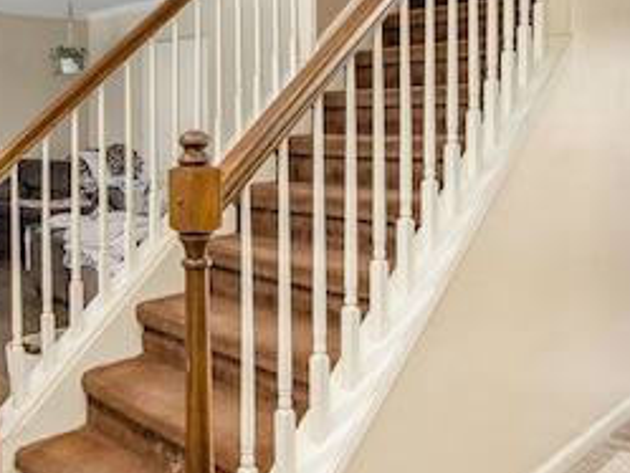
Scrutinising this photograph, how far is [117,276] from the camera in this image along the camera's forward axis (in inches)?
105

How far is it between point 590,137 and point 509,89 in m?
0.56

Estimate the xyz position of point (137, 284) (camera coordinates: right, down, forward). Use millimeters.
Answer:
(-642, 161, 2651)

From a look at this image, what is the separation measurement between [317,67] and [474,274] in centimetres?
82

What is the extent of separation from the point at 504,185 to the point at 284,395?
3.29 feet

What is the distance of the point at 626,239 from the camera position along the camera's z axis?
315cm

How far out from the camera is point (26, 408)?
2.42m

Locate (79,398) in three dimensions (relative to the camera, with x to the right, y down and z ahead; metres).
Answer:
(-0.80, 0.53, 2.52)

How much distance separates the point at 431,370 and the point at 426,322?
0.15 meters

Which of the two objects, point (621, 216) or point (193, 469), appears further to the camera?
point (621, 216)

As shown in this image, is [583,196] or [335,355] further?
[583,196]

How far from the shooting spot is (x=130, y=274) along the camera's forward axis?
8.72ft

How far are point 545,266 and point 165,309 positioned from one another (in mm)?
1304

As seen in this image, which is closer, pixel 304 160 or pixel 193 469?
pixel 193 469

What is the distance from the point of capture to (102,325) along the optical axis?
8.40ft

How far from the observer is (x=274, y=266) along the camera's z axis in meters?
2.52

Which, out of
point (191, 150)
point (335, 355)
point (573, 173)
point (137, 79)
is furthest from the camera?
point (137, 79)

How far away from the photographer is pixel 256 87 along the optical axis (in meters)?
2.97

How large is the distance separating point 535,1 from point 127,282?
1.81m

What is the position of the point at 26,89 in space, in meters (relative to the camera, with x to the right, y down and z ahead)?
(-3.11, -1.58, 7.54)

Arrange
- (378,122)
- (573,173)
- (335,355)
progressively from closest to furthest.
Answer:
(378,122)
(335,355)
(573,173)

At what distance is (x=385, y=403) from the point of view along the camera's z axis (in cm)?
192

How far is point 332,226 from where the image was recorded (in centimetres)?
261
